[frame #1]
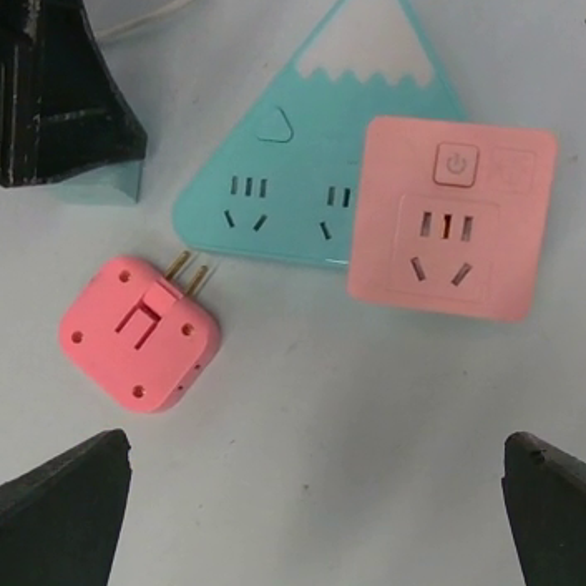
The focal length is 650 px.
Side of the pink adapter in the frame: right.
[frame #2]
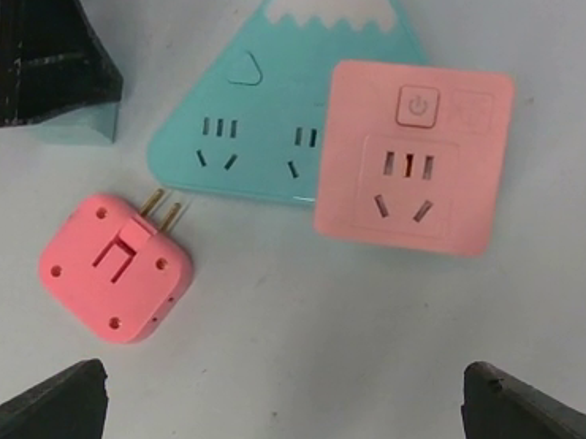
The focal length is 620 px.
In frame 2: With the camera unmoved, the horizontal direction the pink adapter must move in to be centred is left.
